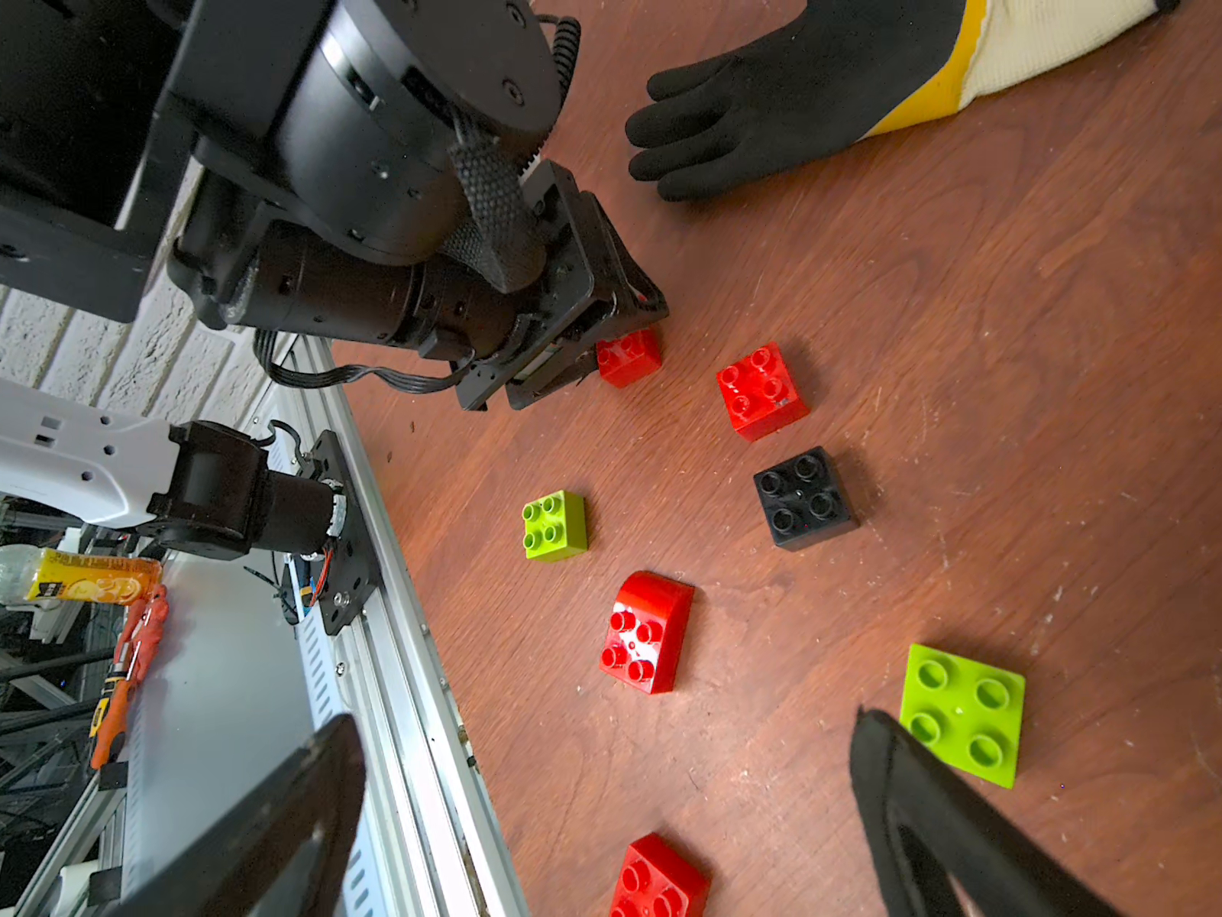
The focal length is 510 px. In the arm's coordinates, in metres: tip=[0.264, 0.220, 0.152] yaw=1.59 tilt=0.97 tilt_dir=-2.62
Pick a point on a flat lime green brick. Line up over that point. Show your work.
Flat lime green brick: pixel (964, 716)
Spot straight below the gripper: (821, 694)
Error right in the image ~ 0.049 m
Error up in the image ~ -0.003 m
Image right, in the arm's axes = (cos(yaw), sin(yaw)) = (cos(1.59), sin(1.59)) = (-0.019, 1.000)
Image up, in the arm's axes = (-sin(yaw), cos(yaw)) = (-1.000, -0.019)
Move = error right * image right + error up * image up = 0.049 * (-0.019, 1.000) + (-0.003) * (-1.000, -0.019) = (0.002, 0.049) m
New position = tip + move = (0.264, 0.220) + (0.002, 0.049) = (0.266, 0.269) m
Distance to move = sqrt(0.002**2 + 0.049**2) = 0.049 m
Lined up before moving (within 0.02 m)? 0.049 >= 0.02, so no
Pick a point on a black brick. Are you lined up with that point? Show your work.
Black brick: pixel (806, 497)
Spot straight below the gripper: (821, 694)
Error right in the image ~ 0.007 m (measured parallel to the ground, though from here the point appears left of the landing spot)
Error up in the image ~ 0.071 m
Image right, in the arm's axes = (cos(yaw), sin(yaw)) = (cos(1.59), sin(1.59)) = (-0.019, 1.000)
Image up, in the arm's axes = (-sin(yaw), cos(yaw)) = (-1.000, -0.019)
Move = error right * image right + error up * image up = 0.007 * (-0.019, 1.000) + 0.071 * (-1.000, -0.019) = (-0.071, 0.006) m
New position = tip + move = (0.264, 0.220) + (-0.071, 0.006) = (0.193, 0.226) m
Distance to move = sqrt((-0.071)**2 + 0.006**2) = 0.071 m
Lined up (within 0.02 m)? 0.071 >= 0.02, so no
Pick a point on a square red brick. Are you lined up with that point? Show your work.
Square red brick: pixel (761, 393)
Spot straight below the gripper: (821, 694)
Error right in the image ~ -0.007 m
Error up in the image ~ 0.118 m
Image right, in the arm's axes = (cos(yaw), sin(yaw)) = (cos(1.59), sin(1.59)) = (-0.019, 1.000)
Image up, in the arm's axes = (-sin(yaw), cos(yaw)) = (-1.000, -0.019)
Move = error right * image right + error up * image up = -0.007 * (-0.019, 1.000) + 0.118 * (-1.000, -0.019) = (-0.118, -0.009) m
New position = tip + move = (0.264, 0.220) + (-0.118, -0.009) = (0.146, 0.211) m
Distance to move = sqrt((-0.118)**2 + (-0.009)**2) = 0.118 m
Lined up (within 0.02 m)? 0.118 >= 0.02, so no
